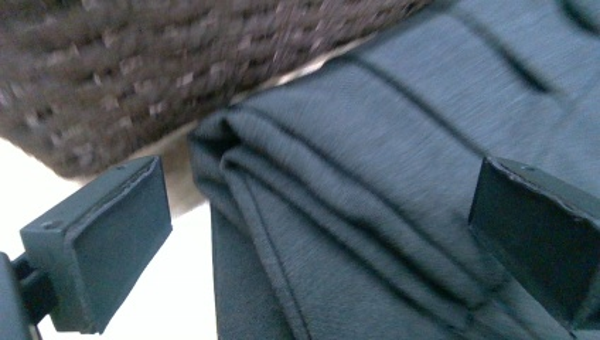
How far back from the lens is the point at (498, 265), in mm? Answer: About 94 mm
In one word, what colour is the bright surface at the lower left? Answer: White
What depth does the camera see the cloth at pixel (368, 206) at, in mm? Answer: About 114 mm
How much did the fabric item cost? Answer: Can't tell from the photo.
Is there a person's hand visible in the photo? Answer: No, none is visible.
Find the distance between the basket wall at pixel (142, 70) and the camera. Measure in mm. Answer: About 102 mm
